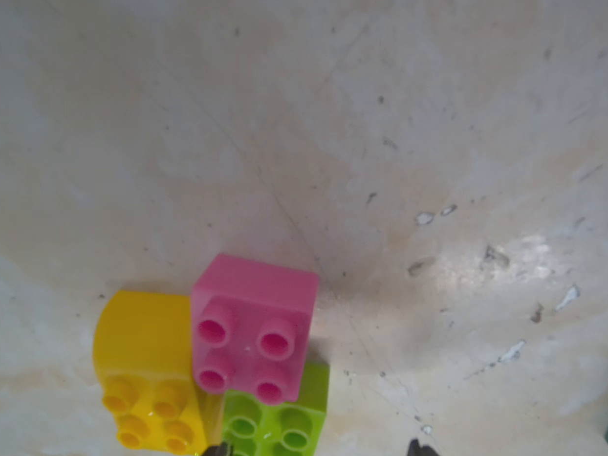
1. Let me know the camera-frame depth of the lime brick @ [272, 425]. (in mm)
95 mm
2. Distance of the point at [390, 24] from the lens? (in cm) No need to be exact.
7 cm
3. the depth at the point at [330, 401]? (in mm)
113 mm
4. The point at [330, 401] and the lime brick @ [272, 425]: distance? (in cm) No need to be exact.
3 cm
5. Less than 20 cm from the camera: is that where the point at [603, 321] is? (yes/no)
yes
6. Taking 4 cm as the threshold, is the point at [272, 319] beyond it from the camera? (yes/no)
yes
